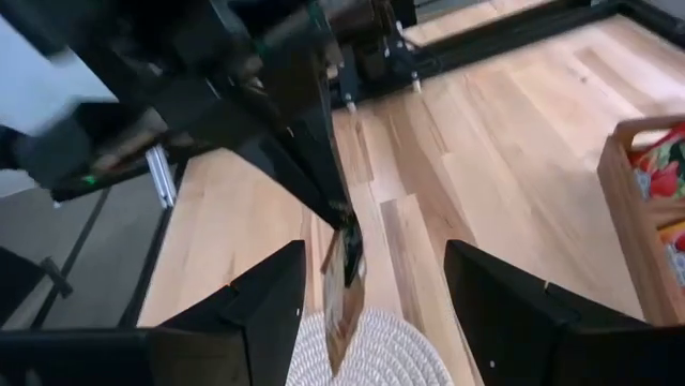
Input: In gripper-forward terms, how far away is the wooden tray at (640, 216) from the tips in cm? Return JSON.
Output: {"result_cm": 14.9}
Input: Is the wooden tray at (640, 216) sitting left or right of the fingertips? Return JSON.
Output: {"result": "right"}
